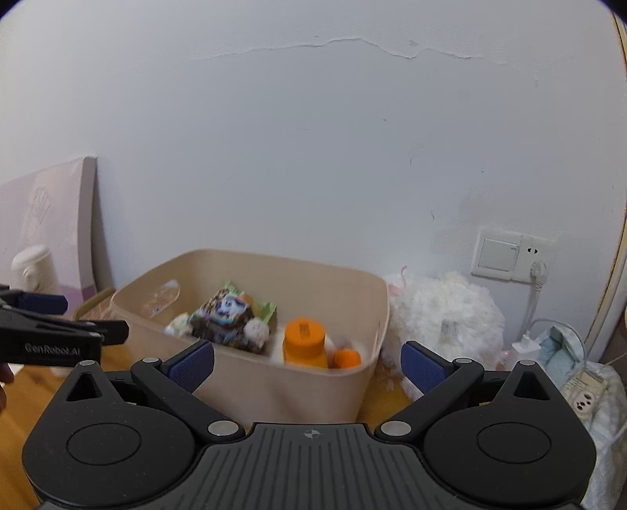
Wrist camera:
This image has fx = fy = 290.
Prompt: what is distance of the point near (443,317) to the camera
Response: 0.277 m.

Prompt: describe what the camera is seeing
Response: A black gripper with blue pads faces a beige bin holding an orange container and some packets, with white fluffy stuff in a bag-like bundle beside it and a pale wall behind.

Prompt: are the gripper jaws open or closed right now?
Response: The gripper jaws are open, with a wide gap between the blue pads.

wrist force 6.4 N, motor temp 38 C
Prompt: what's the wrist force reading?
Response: 6.4 N

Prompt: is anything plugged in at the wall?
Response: Yes, a white plug.

